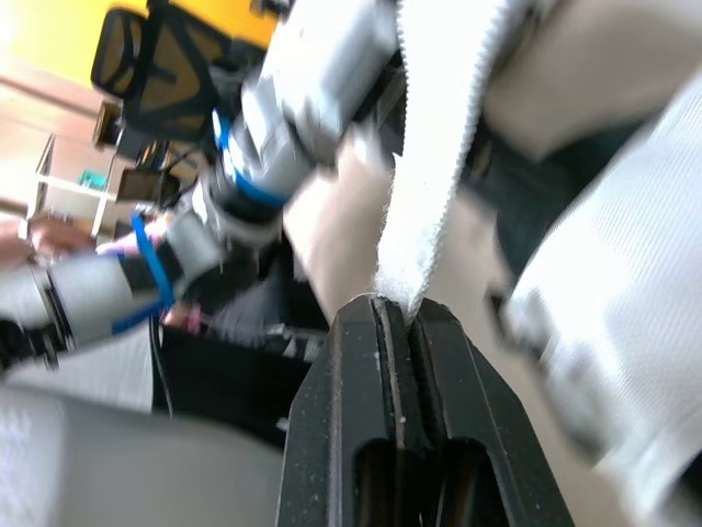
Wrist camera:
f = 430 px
What depth would a depth sensor at the camera report for the white strap near [433, 176], in cm? Answer: approximately 7.2 centimetres
Range to the spot at pixel [119, 282], in cm? Answer: approximately 29.0 centimetres
How far does the spot at pixel [402, 362] lie from the point of view of this shot, in cm? Answer: approximately 6.7 centimetres
depth check: the spot at pixel [218, 237] vs the spot at pixel [364, 64], which is farther Answer: the spot at pixel [218, 237]
Give me the range from the camera to the spot at pixel [320, 402]. Measure in cm. Answer: approximately 6.2 centimetres
How far does the spot at pixel [335, 139] lie from the point of view of this shot, in cm? Answer: approximately 23.5 centimetres
